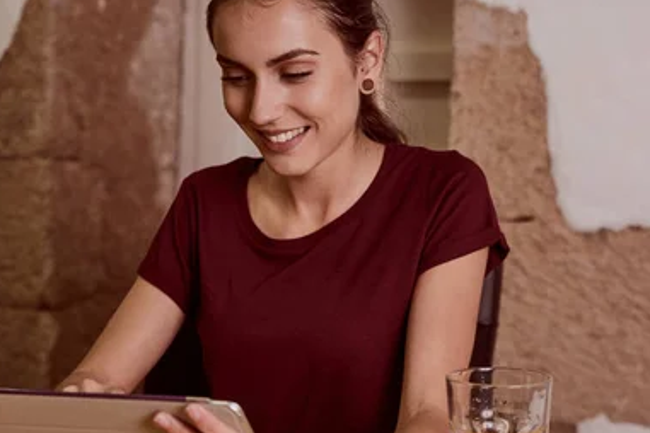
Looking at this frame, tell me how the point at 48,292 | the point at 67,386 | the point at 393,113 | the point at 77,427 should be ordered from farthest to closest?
the point at 48,292 → the point at 393,113 → the point at 67,386 → the point at 77,427

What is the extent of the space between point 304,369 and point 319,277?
12 centimetres

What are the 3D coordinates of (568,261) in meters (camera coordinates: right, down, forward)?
(0.43, 0.08, 1.99)

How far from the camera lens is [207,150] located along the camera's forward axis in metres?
2.68

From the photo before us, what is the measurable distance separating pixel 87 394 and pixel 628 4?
4.44 ft

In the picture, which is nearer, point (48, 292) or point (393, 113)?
point (393, 113)

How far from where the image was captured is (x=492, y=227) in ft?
4.74

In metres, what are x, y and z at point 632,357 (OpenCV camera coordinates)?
(0.54, 0.25, 1.96)

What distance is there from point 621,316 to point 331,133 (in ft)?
2.54

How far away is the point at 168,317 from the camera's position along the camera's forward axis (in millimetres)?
1554

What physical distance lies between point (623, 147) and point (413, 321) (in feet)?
2.45

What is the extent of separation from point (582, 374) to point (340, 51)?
0.85m

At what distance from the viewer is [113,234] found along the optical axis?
251cm

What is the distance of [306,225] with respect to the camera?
5.02ft

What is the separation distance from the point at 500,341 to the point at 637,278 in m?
0.27

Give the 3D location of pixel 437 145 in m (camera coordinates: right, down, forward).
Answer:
(0.24, -0.15, 2.40)

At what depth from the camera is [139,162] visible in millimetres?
2583

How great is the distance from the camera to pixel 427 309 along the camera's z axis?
1.38 metres

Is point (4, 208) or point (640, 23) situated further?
point (4, 208)

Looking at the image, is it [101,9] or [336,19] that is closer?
[336,19]

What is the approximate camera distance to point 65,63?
232 centimetres

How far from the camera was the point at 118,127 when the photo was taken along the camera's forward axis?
2507 millimetres

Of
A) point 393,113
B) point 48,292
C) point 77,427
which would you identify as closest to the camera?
point 77,427
